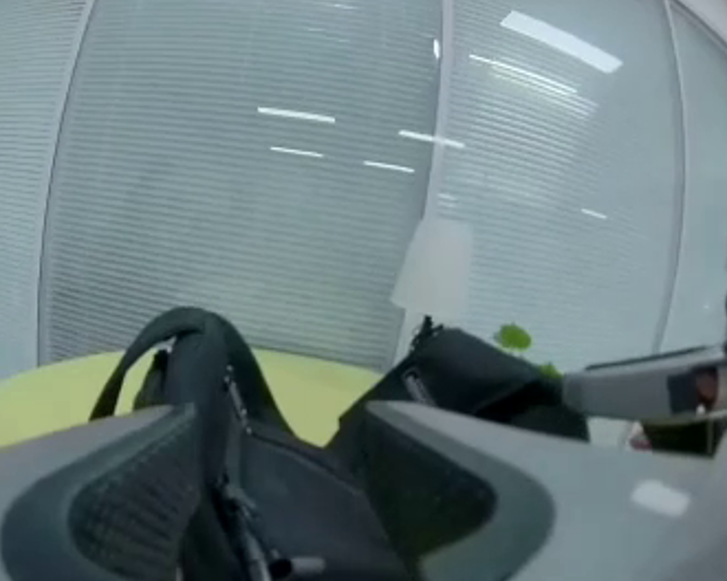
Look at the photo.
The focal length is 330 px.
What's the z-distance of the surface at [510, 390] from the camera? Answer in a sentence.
Along the camera's viewing axis, the surface at [510, 390] is 231 mm out.
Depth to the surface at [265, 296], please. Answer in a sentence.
The surface at [265, 296] has a depth from the camera of 845 mm.
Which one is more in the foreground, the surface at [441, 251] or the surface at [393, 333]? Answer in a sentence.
Between the surface at [441, 251] and the surface at [393, 333], the one more in the foreground is the surface at [441, 251].
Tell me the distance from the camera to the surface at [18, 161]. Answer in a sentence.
Along the camera's viewing axis, the surface at [18, 161] is 606 mm out.
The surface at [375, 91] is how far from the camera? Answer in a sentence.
In this image, the depth of the surface at [375, 91] is roughly 816 mm.
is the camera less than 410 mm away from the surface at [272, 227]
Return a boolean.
False
